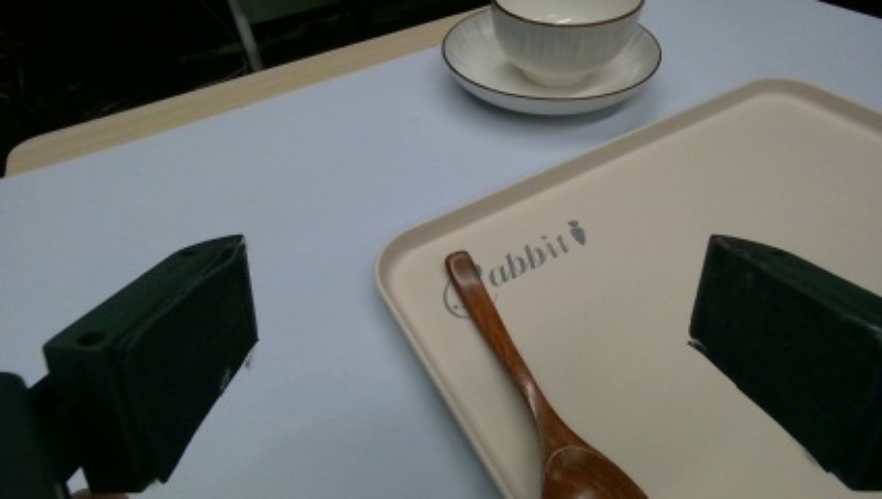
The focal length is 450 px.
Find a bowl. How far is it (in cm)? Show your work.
Pixel: (562, 36)
Edge pixels: (498, 43), (627, 43)
Apparent size = 627 - 498 = 129 px
Real size: about 9.7 cm
Depth = focal length * real size / apparent size = 450 * 9.7 / 129 = 33.8 cm
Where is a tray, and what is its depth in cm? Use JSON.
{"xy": [758, 167], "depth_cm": 31.0}
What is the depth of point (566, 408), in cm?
20.4
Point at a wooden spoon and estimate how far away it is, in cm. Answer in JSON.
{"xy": [579, 473], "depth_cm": 17.7}
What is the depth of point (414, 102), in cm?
38.6
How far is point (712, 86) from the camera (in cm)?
38.7
